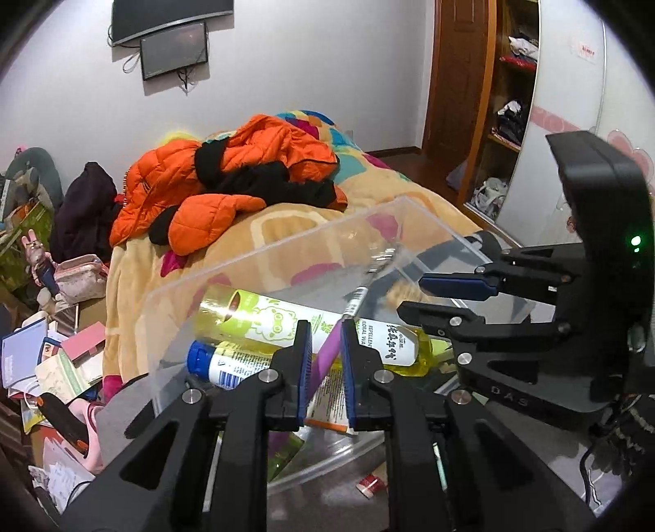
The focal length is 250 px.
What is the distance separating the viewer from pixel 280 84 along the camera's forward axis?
4.444 ft

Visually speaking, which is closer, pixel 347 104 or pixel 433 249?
pixel 433 249

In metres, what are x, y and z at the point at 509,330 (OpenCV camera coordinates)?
(0.088, 0.033, 0.096)

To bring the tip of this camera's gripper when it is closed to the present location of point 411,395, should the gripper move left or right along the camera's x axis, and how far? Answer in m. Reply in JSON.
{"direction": "right", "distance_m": 0.026}

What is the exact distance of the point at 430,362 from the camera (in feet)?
0.559

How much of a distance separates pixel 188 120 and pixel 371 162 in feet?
4.038

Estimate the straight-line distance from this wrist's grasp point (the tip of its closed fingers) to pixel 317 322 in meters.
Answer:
0.038

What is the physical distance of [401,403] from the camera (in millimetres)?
63

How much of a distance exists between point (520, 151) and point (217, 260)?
1.442 m

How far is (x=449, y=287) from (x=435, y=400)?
109 mm

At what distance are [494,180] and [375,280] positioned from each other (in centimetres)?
162.6

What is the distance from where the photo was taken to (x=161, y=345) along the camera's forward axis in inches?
5.73

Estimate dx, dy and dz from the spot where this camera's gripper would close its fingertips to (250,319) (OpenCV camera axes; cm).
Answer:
(-5.1, 0.2, 2.8)

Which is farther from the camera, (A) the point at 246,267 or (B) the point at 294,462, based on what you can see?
(A) the point at 246,267

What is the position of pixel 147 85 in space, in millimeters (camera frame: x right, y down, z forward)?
(-1053, -1041, 886)

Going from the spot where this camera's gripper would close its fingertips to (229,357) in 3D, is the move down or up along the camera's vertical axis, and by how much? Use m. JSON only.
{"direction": "down", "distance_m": 0.033}

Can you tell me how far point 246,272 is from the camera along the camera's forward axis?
19.4 centimetres

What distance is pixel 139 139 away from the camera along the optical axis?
1.085 m

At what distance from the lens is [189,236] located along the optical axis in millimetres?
414

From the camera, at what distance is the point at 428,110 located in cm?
193.9

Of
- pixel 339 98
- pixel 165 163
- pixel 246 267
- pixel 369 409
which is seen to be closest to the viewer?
pixel 369 409

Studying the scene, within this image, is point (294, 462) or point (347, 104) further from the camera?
point (347, 104)

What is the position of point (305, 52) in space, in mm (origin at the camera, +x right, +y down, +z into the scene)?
(-152, -1432, 1252)

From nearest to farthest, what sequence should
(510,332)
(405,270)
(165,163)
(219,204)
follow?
(510,332) → (405,270) → (219,204) → (165,163)

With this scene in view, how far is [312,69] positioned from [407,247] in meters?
1.748

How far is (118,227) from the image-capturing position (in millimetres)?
497

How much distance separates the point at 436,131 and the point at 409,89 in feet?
1.546
